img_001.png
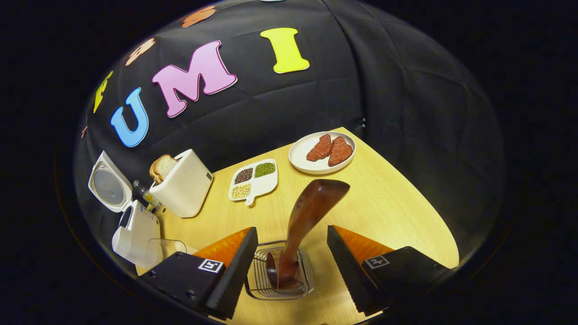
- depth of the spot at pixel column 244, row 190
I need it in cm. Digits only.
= 38.2
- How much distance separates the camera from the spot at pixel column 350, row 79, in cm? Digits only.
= 56.3
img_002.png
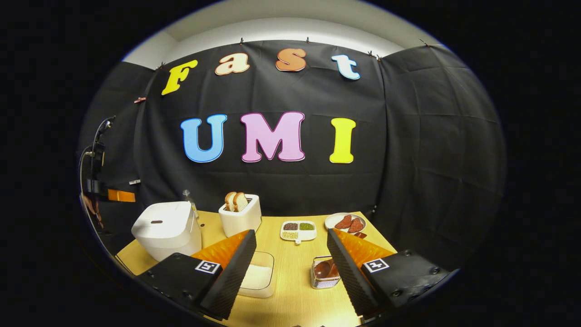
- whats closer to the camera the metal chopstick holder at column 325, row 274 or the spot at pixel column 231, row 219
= metal chopstick holder at column 325, row 274
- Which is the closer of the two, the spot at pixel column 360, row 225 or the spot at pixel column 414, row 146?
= spot at pixel column 360, row 225
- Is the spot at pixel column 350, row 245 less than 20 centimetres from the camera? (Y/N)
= Y
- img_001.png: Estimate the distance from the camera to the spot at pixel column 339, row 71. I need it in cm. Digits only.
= 53.1
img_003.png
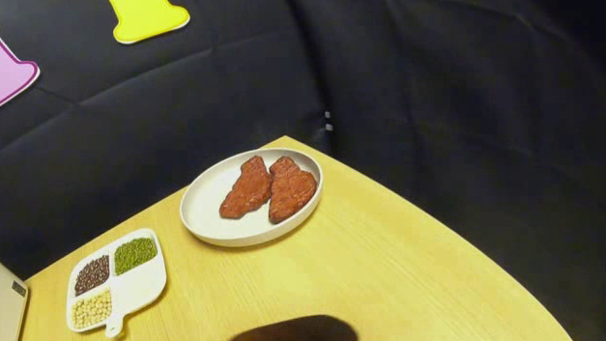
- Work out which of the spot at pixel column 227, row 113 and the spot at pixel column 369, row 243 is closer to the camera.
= spot at pixel column 369, row 243
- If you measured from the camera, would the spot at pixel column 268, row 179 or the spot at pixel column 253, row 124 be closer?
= spot at pixel column 268, row 179
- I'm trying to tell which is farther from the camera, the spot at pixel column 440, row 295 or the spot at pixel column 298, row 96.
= spot at pixel column 298, row 96
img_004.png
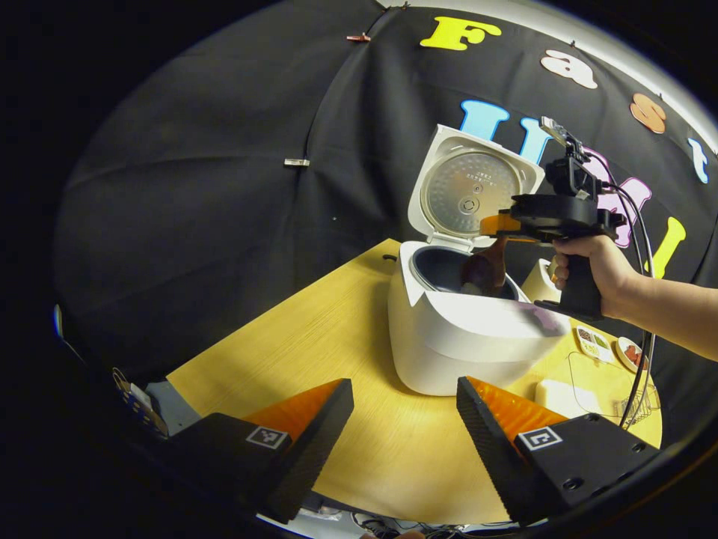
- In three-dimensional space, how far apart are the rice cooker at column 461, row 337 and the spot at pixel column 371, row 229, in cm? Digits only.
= 69.2
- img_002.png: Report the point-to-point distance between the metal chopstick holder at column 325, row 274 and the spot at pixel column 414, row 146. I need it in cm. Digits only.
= 94.1
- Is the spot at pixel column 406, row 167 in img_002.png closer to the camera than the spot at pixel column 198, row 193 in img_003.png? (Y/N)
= N
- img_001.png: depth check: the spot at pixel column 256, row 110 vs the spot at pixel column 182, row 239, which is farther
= spot at pixel column 256, row 110
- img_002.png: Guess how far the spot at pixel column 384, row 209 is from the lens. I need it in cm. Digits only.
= 86.6
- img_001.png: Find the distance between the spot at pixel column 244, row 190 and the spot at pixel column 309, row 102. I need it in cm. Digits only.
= 50.1
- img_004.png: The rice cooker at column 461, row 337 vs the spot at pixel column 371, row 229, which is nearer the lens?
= rice cooker at column 461, row 337
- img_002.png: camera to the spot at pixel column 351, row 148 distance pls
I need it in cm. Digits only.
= 85.5
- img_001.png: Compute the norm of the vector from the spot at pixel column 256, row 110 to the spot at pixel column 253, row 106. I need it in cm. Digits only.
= 2.4
